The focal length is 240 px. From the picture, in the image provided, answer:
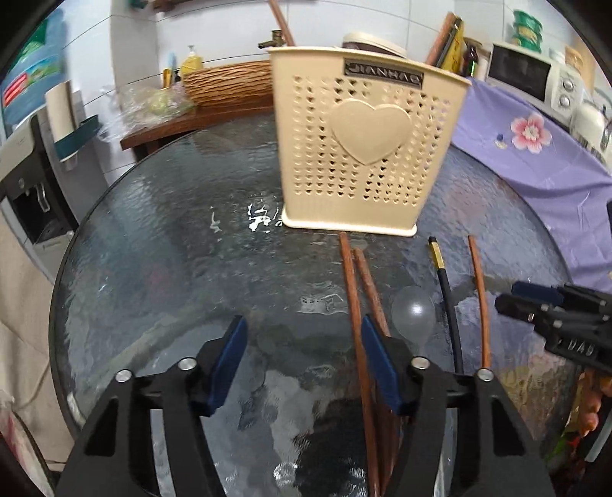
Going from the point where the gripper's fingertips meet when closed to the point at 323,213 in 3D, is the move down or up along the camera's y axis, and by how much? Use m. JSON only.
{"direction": "up", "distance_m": 0.074}

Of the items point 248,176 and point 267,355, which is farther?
point 248,176

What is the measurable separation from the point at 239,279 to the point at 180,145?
0.39 metres

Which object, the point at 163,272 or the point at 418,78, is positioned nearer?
the point at 418,78

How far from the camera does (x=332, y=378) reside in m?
0.13

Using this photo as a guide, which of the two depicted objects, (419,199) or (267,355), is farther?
(419,199)

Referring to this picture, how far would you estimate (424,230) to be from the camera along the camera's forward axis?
0.23m

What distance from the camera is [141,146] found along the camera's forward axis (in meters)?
0.60

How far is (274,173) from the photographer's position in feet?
0.97

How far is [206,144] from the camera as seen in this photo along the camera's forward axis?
1.267 feet

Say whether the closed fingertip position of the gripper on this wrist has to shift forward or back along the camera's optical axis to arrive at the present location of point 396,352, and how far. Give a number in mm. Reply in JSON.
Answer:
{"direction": "back", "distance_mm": 47}

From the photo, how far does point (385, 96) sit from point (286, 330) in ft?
0.56

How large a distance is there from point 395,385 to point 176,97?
883 millimetres

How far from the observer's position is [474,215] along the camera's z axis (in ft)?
0.83

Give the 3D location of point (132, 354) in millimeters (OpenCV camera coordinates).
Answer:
(-131, 74, 130)

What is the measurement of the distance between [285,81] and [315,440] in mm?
220

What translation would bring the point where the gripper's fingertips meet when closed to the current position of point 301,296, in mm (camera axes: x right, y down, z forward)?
(-3, -5, 41)

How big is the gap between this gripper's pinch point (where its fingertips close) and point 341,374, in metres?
0.04

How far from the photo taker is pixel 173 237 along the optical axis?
0.696 feet

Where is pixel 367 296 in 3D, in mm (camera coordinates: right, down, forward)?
(47, 30, 172)

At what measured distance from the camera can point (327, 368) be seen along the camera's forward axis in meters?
0.14

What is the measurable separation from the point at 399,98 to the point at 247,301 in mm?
180

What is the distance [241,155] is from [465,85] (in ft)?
1.06

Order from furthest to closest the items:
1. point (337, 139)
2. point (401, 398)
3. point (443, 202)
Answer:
1. point (443, 202)
2. point (337, 139)
3. point (401, 398)

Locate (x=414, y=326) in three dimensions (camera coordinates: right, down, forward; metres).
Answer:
(0.079, 0.050, 0.152)

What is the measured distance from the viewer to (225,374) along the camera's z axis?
7.9cm

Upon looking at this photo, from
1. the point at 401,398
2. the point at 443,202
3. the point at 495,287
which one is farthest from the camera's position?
the point at 443,202
